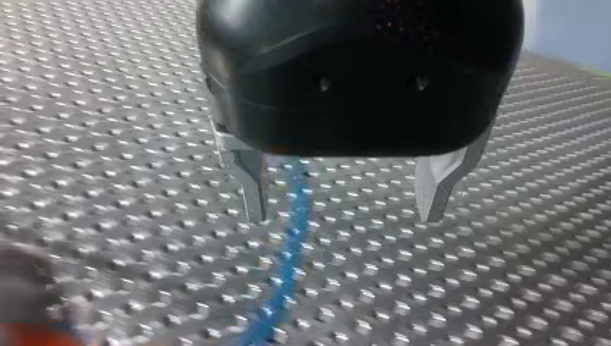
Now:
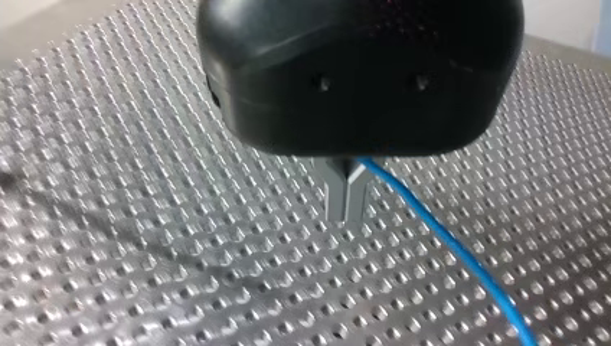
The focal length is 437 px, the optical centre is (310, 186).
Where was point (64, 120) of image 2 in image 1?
out of view
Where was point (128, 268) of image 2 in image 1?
out of view
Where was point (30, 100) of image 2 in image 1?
out of view
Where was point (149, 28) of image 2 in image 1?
[51, 8]
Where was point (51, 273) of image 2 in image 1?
out of view
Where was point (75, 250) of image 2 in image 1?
out of view
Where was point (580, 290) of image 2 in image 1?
[485, 270]
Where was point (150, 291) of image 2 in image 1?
out of view
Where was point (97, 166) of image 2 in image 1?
out of view
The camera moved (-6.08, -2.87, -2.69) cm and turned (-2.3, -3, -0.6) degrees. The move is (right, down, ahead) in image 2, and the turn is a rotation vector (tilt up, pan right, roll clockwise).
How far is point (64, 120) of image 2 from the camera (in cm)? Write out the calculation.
In image 1: out of view, so can't triangulate
Depth by eye ≈ 34.3 cm
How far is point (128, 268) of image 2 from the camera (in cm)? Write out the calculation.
In image 1: out of view, so can't triangulate
Depth by eye ≈ 26.1 cm
